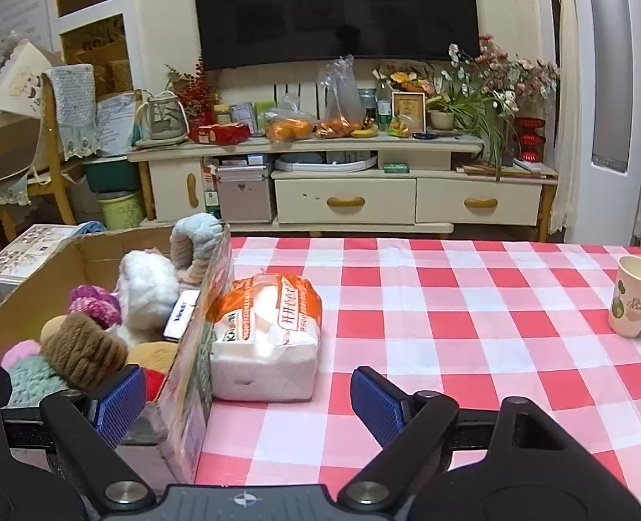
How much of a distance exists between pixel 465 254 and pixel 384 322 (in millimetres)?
230

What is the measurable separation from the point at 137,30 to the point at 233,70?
514mm

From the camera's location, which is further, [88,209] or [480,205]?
[88,209]

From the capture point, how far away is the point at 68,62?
1653 mm

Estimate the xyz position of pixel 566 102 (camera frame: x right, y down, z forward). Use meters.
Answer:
(0.991, -0.608, 1.327)

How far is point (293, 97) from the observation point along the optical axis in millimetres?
1633

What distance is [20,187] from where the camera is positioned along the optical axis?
1412 millimetres

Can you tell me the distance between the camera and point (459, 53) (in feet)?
4.895

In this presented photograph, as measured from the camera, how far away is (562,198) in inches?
57.63

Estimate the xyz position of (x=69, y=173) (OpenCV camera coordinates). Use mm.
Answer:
(-1075, -392, 1543)

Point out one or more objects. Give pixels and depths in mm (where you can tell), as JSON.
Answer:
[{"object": "paper cup", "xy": [635, 295]}, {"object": "red-checked bench", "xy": [466, 344], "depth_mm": 427}, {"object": "orange-and-white tissue pack", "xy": [272, 335], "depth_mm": 342}]

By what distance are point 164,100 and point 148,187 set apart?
389 millimetres

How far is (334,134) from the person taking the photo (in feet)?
4.807

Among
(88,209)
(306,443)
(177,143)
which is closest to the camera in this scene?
(306,443)

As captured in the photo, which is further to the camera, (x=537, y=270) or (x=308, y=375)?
(x=537, y=270)

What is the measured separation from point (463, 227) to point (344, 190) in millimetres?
527

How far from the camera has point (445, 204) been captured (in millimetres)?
1555

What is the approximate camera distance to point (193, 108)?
1.638 metres
